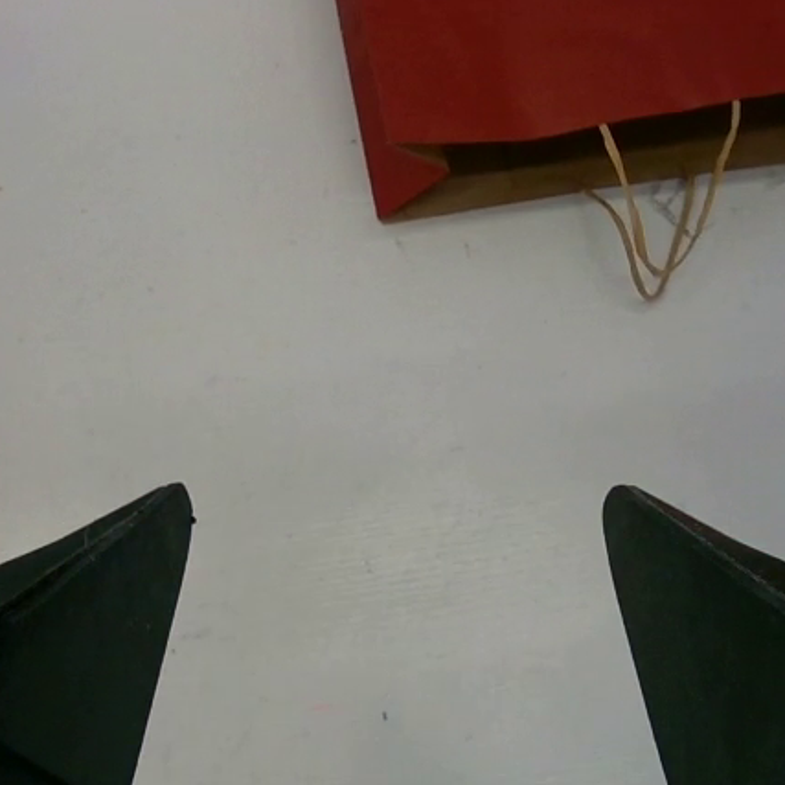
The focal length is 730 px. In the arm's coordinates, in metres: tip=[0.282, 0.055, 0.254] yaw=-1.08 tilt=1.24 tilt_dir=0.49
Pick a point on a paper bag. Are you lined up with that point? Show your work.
Paper bag: pixel (627, 30)
Where the gripper would land if lowered straight down: (408, 618)
Offset right in the image ~ 0.123 m
Offset up in the image ~ 0.305 m
Image right, in the arm's axes = (cos(yaw), sin(yaw)) = (cos(-1.08), sin(-1.08)) = (0.471, -0.882)
Image up, in the arm's axes = (-sin(yaw), cos(yaw)) = (0.882, 0.471)
Move = offset right * image right + offset up * image up = 0.123 * (0.471, -0.882) + 0.305 * (0.882, 0.471) = (0.327, 0.035) m
Target = tip + move = (0.282, 0.055) + (0.327, 0.035) = (0.609, 0.090) m
Distance to move = sqrt(0.327**2 + 0.035**2) = 0.329 m
Lined up (within 0.02 m)? 0.329 >= 0.02, so no
